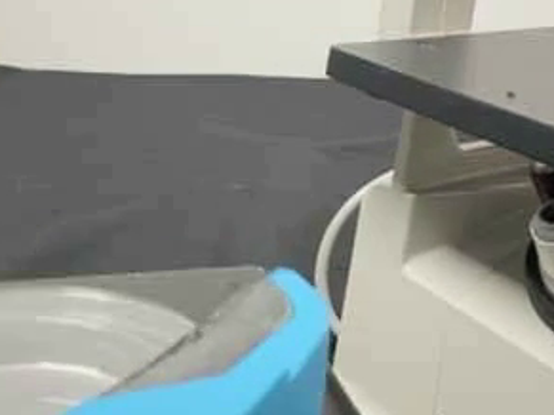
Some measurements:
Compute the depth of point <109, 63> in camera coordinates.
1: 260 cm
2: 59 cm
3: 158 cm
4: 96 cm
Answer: 4
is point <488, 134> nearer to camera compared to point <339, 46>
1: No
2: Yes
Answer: 2
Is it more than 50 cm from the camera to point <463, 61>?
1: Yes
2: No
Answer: 2
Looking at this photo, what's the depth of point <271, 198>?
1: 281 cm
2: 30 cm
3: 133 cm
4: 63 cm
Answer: 4
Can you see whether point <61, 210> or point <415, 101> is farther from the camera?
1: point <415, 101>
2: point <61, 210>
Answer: 2
